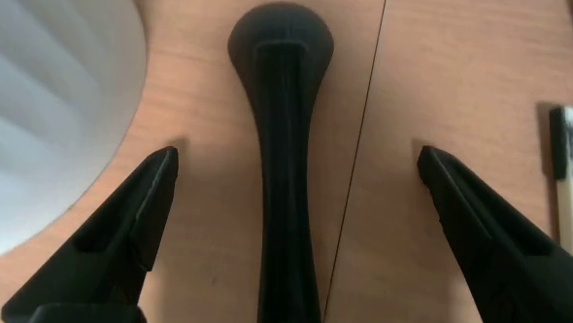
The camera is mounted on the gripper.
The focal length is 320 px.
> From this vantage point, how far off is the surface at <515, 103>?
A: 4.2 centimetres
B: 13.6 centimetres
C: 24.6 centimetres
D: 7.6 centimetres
B
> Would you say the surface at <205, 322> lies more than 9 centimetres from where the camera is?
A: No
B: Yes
B
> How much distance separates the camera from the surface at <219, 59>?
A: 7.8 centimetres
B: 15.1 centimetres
B
